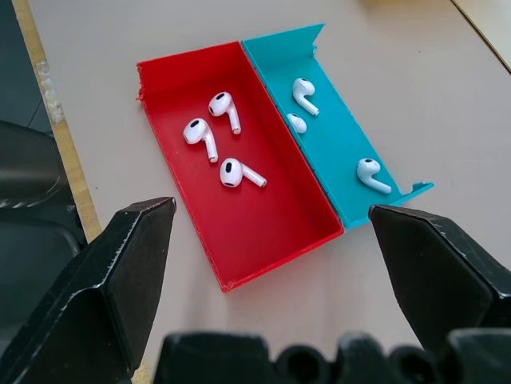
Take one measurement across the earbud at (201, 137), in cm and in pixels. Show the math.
Real size ~ 2.8 cm
Opposite edges: (188, 124), (217, 153)
Size in the image = sqrt((217 - 188)**2 + (153 - 124)**2) = 41 px
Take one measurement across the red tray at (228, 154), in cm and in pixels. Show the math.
Real size ~ 8.1 cm
Opposite edges: (176, 180), (286, 126)
Size in the image = sqrt((286 - 176)**2 + (180 - 126)**2) = 123 px
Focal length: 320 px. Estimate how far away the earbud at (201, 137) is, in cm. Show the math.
Distance from the camera = focal length * real size / size in the image = 320 * 2.8 / 41 = 21.9 cm
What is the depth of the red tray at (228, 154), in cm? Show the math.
Distance from the camera = focal length * real size / size in the image = 320 * 8.1 / 123 = 21.1 cm
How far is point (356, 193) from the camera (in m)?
0.23
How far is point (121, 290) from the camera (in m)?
0.06
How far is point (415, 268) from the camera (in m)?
0.08
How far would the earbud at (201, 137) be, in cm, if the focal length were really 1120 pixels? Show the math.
Distance from the camera = focal length * real size / size in the image = 1120 * 2.8 / 41 = 76.5 cm
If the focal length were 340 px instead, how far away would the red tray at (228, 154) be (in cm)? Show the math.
Distance from the camera = focal length * real size / size in the image = 340 * 8.1 / 123 = 22.4 cm
